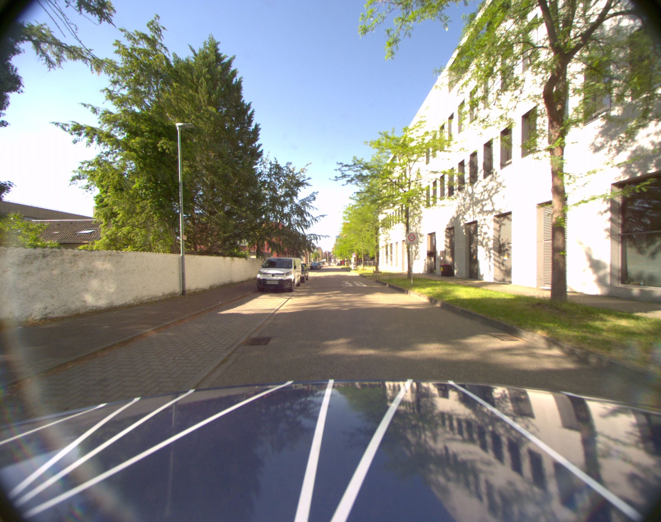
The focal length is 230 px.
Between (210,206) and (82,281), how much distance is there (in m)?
8.75

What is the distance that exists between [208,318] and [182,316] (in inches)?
28.4

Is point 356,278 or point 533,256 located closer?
point 533,256

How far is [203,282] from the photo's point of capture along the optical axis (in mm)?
11583

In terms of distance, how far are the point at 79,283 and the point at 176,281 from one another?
136 inches

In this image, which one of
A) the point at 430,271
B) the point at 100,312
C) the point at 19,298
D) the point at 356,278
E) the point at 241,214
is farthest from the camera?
the point at 430,271

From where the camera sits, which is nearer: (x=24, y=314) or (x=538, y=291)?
(x=24, y=314)

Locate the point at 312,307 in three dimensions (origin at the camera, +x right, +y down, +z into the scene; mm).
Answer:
(-703, 1634, 8608)

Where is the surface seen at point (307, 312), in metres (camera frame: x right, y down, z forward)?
(-0.84, 1.64, 7.86)

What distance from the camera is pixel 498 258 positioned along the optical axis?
574 inches

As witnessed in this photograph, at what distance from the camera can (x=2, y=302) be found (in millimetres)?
4928

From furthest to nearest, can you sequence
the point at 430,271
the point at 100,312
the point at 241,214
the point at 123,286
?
the point at 430,271
the point at 241,214
the point at 123,286
the point at 100,312

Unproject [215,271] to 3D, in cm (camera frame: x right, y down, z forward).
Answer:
(-640, 44, 1279)

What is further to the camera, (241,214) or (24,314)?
(241,214)

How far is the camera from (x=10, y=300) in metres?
5.03

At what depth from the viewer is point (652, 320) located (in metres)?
5.77

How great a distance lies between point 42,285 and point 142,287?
2.46 metres

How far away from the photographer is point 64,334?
16.2ft

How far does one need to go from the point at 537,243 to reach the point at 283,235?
1804 centimetres

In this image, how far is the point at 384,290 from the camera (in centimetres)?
1373

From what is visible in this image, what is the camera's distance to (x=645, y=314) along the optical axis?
252 inches

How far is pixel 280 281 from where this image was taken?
38.3 ft

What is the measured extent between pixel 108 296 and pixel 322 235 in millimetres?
18648
